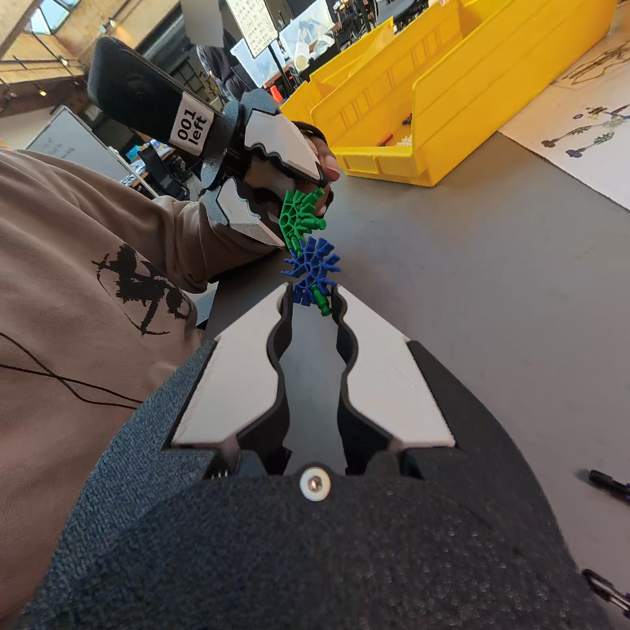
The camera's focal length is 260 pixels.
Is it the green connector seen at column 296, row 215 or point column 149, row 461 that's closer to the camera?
point column 149, row 461

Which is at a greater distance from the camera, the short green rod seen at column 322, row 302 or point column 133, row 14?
point column 133, row 14

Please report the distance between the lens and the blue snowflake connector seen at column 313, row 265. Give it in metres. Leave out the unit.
0.140

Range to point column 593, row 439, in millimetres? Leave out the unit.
120

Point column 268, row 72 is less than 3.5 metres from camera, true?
Yep.

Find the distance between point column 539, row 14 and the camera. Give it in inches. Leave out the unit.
9.5

